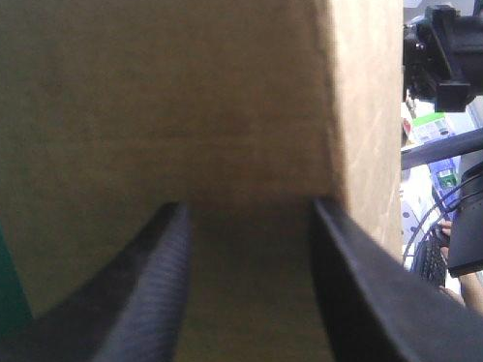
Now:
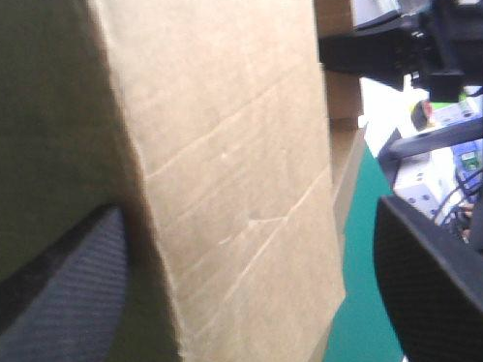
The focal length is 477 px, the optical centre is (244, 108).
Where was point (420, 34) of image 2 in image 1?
[422, 45]
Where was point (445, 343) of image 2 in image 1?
on the gripper
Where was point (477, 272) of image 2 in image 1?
on the gripper
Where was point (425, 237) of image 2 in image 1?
on the gripper
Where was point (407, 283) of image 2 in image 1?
on the gripper
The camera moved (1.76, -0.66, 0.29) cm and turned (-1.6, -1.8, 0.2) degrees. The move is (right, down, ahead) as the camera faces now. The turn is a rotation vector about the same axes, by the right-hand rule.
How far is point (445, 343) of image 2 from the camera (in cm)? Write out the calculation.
Same point in image 1: it moves with the camera, so can't triangulate
Estimated depth: about 8.3 cm
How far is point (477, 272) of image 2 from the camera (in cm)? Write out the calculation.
Same point in image 1: it moves with the camera, so can't triangulate
Estimated depth: about 8.1 cm
